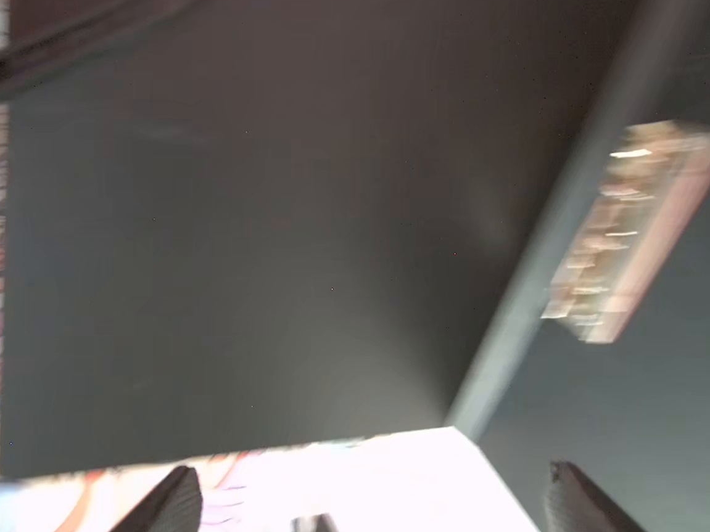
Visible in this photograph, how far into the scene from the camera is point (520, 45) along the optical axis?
0.193 meters

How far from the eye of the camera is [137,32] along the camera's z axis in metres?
0.129

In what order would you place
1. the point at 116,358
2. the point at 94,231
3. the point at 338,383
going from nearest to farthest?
the point at 94,231 → the point at 116,358 → the point at 338,383

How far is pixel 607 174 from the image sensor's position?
20.6 cm

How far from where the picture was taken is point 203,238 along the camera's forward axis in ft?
0.550

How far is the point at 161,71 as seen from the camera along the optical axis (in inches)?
5.45

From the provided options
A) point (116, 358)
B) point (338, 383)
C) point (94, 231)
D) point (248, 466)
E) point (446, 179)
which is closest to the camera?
point (94, 231)

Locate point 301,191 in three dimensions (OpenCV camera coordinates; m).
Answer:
(-0.023, -0.030, 0.176)

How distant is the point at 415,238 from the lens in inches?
8.42

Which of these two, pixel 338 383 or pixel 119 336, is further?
pixel 338 383

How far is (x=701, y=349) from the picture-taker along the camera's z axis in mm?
168

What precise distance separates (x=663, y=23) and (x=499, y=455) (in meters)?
0.232

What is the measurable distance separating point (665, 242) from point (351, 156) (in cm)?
14.6

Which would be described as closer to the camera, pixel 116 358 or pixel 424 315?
pixel 116 358

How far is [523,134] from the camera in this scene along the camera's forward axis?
21.4 centimetres

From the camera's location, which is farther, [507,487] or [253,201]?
[507,487]

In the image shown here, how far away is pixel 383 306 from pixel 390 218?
47 millimetres

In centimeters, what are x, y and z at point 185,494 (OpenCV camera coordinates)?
(-3.6, 4.6, 9.2)

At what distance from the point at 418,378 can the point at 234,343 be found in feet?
0.387

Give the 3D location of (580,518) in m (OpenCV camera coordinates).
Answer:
(0.044, 0.045, 0.080)

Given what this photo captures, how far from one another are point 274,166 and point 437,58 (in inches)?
3.29

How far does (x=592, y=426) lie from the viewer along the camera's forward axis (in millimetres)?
206

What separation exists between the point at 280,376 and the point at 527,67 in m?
0.190
